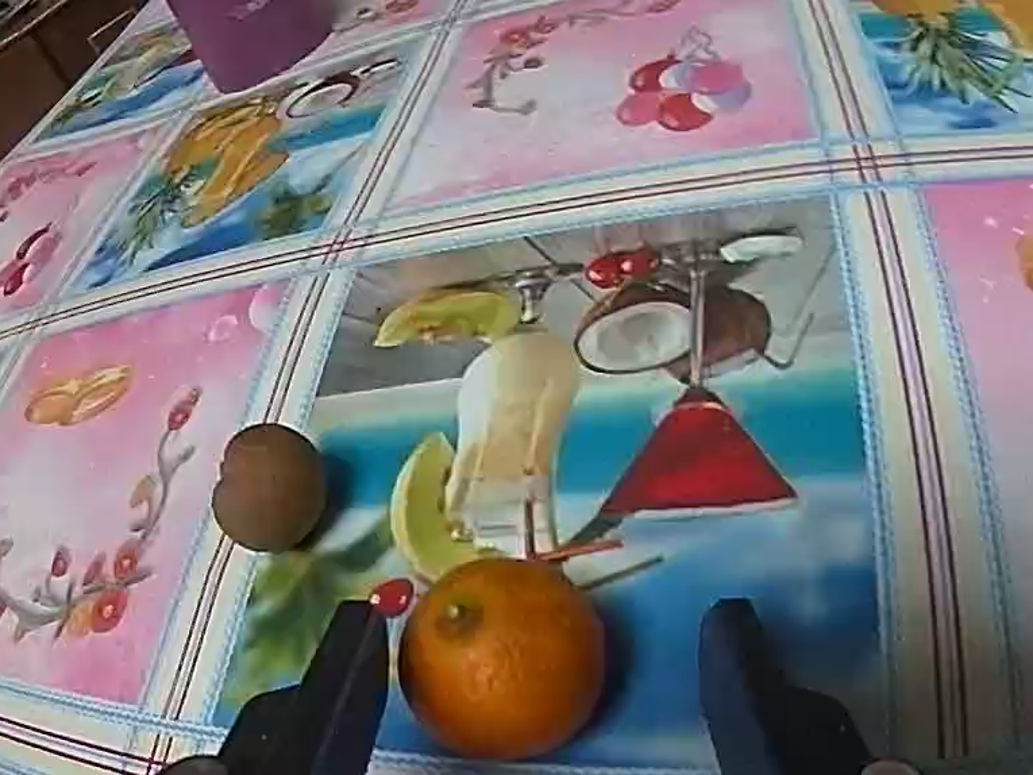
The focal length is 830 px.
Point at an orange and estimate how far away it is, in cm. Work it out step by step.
Position in the image: (498, 648)
Endpoints: (501, 558), (501, 759)
Apparent size = 759 − 558 = 201 px
Real size ≈ 3.0 cm
Depth = focal length × real size / apparent size = 830 × 3.0 / 201 = 12.4 cm
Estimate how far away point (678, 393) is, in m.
0.16
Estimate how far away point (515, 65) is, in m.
0.28
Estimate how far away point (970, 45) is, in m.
0.21
